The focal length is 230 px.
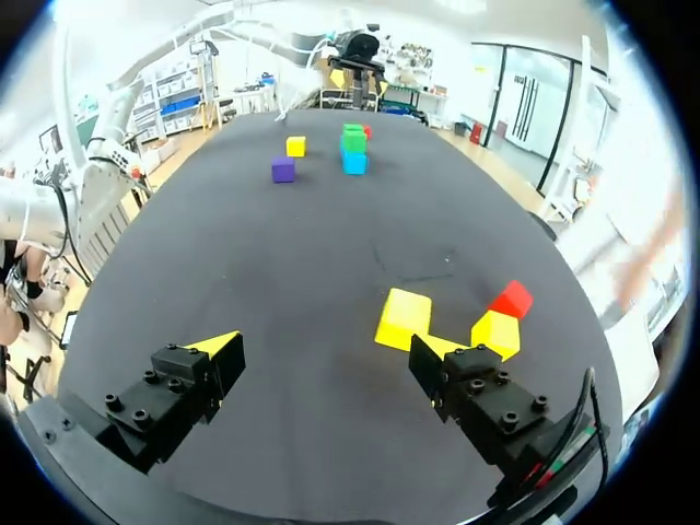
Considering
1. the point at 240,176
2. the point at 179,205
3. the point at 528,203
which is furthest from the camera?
the point at 528,203

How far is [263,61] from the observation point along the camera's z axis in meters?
2.889

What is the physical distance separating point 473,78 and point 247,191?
17.831 feet

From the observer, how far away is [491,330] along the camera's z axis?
0.430ft

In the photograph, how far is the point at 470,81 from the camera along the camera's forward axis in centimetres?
317.9

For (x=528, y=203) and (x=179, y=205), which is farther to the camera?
(x=528, y=203)

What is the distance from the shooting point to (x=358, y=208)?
0.276 metres

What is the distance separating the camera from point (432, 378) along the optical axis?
7.4 centimetres

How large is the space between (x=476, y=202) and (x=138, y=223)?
20.38 inches

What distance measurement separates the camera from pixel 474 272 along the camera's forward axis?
0.687ft

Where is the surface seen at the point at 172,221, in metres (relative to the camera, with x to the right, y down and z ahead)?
(-0.212, -0.043, 0.247)

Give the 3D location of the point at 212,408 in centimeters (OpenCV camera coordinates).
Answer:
(-4.6, 5.8, 6.3)

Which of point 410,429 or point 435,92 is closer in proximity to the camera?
point 410,429

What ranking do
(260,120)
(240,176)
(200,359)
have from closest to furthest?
(200,359), (240,176), (260,120)

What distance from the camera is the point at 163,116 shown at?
302.5cm

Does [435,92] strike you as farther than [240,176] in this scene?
Yes

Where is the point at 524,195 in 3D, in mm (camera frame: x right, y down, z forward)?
(2476, -775, 2190)

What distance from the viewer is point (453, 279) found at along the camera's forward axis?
7.96 inches

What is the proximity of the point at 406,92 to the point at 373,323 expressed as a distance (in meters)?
4.716

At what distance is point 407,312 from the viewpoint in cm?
14.0

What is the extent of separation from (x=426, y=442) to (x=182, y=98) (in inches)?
207.61

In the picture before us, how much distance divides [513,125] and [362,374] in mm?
4600

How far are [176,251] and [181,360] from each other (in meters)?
0.198
